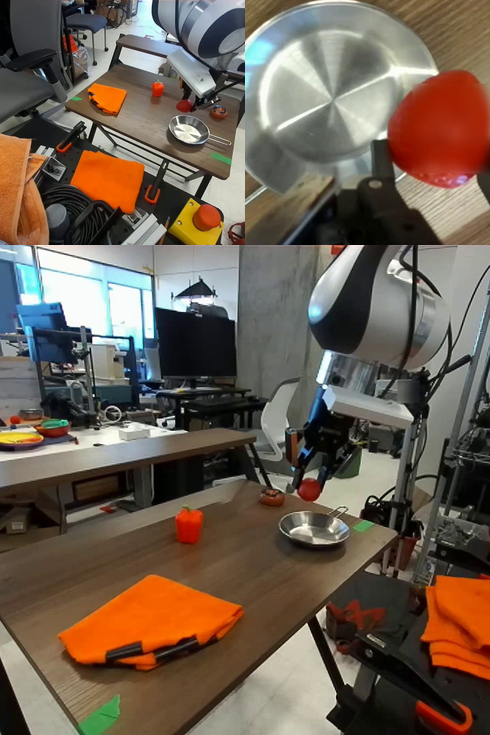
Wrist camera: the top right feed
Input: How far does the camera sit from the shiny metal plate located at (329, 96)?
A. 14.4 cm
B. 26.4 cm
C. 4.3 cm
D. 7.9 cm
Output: B. 26.4 cm
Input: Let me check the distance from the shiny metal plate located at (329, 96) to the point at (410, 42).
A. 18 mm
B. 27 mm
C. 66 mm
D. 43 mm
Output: C. 66 mm
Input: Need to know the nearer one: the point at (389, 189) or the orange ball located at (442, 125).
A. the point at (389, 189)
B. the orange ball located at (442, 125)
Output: A. the point at (389, 189)
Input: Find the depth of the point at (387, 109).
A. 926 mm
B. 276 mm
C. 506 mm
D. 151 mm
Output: B. 276 mm
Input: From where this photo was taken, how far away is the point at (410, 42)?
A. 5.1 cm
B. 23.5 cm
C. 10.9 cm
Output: B. 23.5 cm
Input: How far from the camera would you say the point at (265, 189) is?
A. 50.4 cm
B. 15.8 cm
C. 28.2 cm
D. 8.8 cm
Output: C. 28.2 cm
